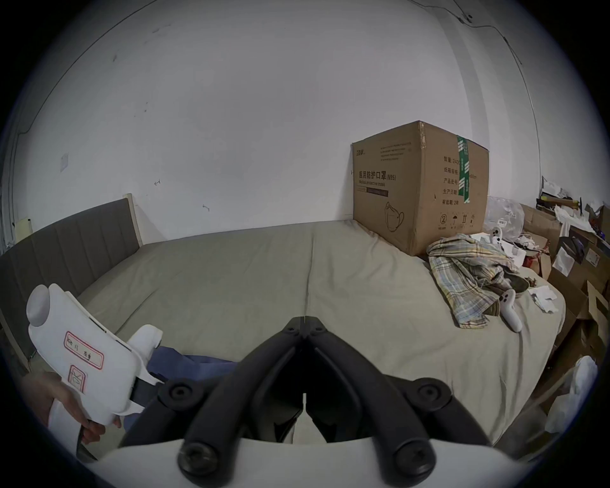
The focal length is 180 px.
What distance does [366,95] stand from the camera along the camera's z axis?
0.86m

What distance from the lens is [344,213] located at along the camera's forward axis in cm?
114.2

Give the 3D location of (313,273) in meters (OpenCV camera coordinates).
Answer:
(0.025, 0.086, 0.535)

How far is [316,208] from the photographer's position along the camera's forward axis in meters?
1.10

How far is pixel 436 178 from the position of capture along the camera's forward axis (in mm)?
510

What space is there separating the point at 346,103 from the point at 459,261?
105.2 centimetres

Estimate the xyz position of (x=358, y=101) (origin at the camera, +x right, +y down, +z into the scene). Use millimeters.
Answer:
(341, -904, 875)

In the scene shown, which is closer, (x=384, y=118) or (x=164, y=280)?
(x=164, y=280)

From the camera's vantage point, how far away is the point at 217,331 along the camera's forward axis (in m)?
0.32

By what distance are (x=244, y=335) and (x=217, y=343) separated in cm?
5.8

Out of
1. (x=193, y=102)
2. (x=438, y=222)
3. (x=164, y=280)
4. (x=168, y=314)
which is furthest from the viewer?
(x=193, y=102)

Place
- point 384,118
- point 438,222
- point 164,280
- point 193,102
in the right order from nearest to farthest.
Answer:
point 164,280 → point 438,222 → point 193,102 → point 384,118

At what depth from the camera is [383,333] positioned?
300 millimetres

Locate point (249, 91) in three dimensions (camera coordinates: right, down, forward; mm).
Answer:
(-320, -888, 775)

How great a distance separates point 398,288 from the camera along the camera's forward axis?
42.7 centimetres

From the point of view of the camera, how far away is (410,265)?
531 millimetres

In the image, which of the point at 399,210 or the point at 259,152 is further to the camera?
the point at 259,152

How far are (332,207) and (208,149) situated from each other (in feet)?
2.77

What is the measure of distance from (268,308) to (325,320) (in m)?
0.13

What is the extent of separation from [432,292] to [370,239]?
420 mm

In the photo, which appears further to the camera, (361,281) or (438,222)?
(438,222)

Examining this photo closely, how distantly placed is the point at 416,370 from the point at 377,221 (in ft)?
2.42

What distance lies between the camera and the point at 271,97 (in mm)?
811
